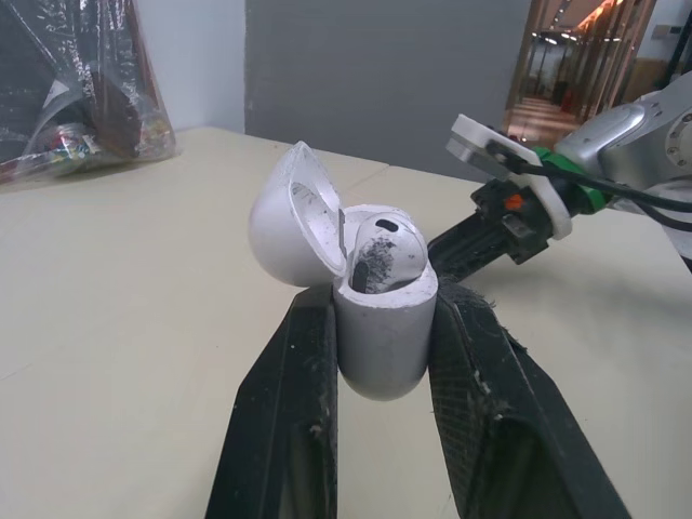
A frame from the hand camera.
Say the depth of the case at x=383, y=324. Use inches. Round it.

3 inches

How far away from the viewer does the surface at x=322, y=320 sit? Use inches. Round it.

3 inches

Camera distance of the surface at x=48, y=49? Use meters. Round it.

0.45 meters

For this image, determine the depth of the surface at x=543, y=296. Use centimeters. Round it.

33 centimeters

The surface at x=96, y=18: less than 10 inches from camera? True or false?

false

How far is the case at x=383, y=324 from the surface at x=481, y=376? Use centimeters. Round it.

2 centimeters

